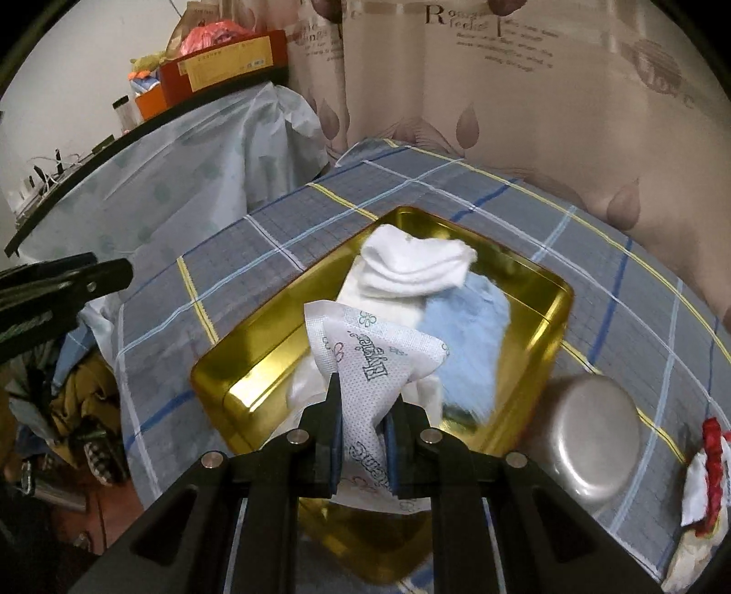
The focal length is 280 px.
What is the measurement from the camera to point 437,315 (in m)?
0.184

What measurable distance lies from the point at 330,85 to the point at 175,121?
40.2cm

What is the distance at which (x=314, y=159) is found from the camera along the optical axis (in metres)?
0.764

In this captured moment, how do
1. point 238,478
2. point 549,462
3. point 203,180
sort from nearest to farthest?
1. point 238,478
2. point 549,462
3. point 203,180

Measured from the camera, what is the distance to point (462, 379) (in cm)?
15.7

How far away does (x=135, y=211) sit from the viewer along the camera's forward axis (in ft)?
1.674

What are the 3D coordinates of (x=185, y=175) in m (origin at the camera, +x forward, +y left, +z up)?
(0.559, 0.463, 0.349)

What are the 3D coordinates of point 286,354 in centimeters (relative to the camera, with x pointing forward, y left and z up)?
(21.4, 6.1, -3.5)

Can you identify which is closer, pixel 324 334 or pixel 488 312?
pixel 324 334

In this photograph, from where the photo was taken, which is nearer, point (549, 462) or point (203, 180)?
point (549, 462)

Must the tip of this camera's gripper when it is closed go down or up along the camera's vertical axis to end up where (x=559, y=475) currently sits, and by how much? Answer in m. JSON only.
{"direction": "down", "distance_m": 0.057}

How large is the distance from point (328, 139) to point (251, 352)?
50.6cm

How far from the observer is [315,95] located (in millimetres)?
442

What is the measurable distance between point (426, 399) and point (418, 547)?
97mm

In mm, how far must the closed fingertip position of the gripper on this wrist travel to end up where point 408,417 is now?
43

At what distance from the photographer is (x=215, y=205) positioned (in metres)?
0.655

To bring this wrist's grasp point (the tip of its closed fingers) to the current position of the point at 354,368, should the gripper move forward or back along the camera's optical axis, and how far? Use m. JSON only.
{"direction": "back", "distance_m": 0.023}

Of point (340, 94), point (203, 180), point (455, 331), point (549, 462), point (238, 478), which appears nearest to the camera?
point (238, 478)

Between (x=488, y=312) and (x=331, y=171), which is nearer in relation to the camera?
(x=488, y=312)

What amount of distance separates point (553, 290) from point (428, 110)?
16.84 inches

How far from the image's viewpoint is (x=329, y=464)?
0.222ft

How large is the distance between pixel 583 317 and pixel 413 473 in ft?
0.818

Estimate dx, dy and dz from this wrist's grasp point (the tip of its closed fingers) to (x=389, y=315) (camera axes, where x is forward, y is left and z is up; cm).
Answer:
(7.1, -1.7, 3.3)

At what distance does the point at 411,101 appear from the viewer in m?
0.419

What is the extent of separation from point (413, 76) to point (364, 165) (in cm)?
20.8

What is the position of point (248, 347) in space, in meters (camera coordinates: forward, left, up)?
(0.192, 0.084, -0.027)

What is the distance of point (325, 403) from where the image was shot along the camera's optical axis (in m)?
0.094
